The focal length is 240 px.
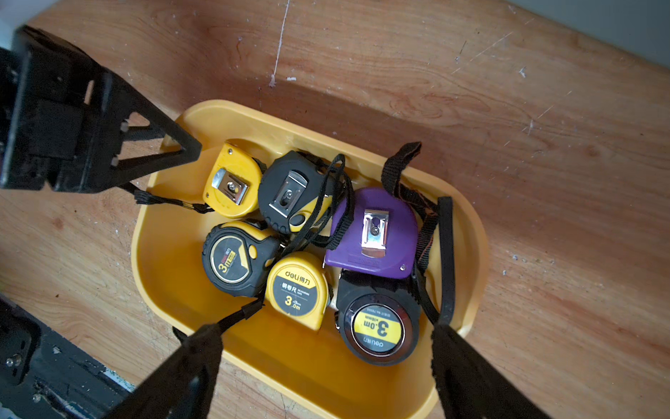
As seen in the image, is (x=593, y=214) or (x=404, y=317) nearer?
(x=404, y=317)

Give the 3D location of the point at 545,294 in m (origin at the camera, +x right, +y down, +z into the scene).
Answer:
(0.171, 0.064, 0.200)

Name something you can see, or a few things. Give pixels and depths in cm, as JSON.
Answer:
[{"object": "round black tape measure", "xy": [378, 328], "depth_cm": 16.7}, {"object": "purple tape measure", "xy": [373, 231], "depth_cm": 17.1}, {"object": "rounded yellow tape measure", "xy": [296, 287], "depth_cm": 18.9}]

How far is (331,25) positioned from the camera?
8.97 inches

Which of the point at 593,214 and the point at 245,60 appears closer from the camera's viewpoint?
the point at 593,214

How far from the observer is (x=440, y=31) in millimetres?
211

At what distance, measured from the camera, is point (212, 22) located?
0.250 metres

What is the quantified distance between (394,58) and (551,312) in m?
0.240

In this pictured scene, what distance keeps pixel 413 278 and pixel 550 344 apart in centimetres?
13.7

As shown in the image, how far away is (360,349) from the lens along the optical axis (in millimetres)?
171

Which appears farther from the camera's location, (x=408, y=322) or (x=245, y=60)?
(x=245, y=60)

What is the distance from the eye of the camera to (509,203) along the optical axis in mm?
204

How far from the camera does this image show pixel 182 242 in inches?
8.67

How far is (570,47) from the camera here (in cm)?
19.4

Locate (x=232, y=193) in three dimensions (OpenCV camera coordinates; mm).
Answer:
(-93, -14, 214)

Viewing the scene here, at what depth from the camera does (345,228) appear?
0.173m

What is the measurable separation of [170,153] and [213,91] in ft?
0.337

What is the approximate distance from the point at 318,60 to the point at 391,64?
70mm
